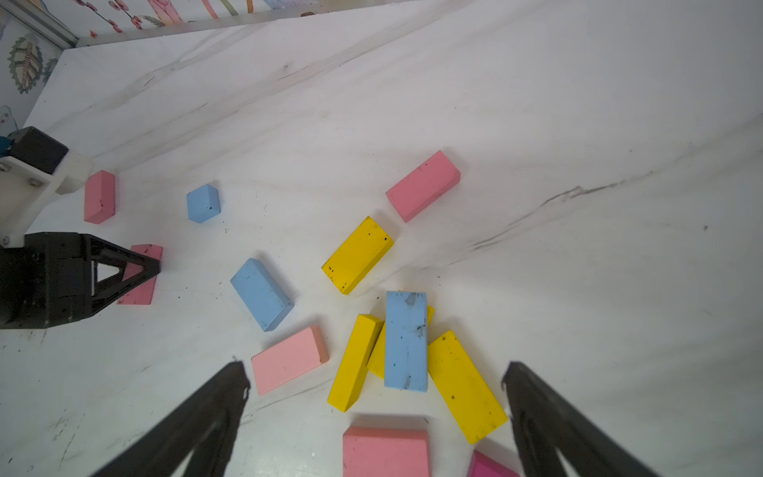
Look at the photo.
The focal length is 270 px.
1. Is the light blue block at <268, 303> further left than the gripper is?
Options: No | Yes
Yes
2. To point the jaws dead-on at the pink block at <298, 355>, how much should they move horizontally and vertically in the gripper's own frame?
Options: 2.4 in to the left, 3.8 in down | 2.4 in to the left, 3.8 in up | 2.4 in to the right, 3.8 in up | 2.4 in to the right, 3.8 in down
2.4 in to the left, 3.8 in down
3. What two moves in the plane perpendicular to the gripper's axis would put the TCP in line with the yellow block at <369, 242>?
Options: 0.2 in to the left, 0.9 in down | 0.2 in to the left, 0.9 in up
0.2 in to the left, 0.9 in down
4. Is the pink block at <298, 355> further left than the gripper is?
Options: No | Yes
Yes
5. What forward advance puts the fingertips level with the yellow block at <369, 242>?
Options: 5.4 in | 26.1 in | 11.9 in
5.4 in
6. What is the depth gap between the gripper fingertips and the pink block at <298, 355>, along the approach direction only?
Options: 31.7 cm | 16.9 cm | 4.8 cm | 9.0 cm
9.0 cm
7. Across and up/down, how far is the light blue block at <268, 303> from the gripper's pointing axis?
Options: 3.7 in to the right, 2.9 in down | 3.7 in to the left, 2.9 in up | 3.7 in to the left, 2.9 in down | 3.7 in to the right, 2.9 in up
3.7 in to the left, 2.9 in down
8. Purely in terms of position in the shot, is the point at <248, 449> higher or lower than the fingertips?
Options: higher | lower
lower
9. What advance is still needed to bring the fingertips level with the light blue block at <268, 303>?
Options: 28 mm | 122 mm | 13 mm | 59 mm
122 mm
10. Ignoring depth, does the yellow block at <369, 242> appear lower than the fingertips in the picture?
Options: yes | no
no
